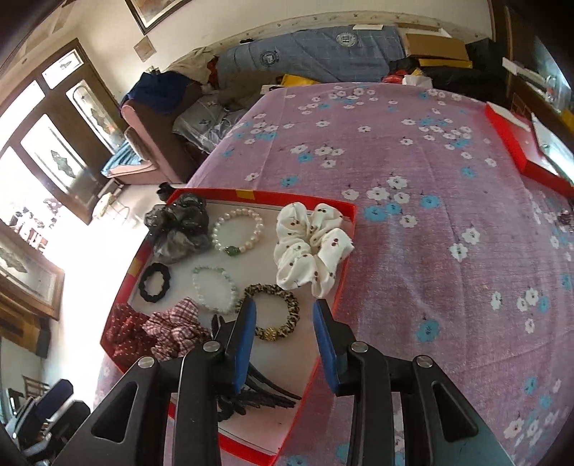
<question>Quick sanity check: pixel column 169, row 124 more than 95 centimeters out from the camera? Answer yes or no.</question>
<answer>Yes.</answer>
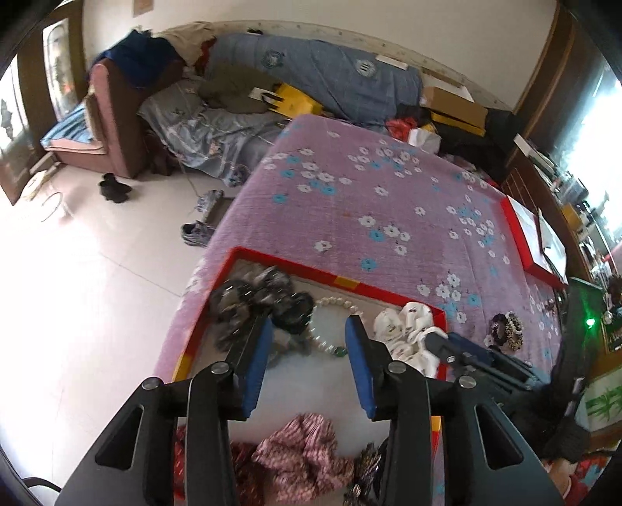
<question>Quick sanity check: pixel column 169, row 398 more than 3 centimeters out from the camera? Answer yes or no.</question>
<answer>Yes.</answer>
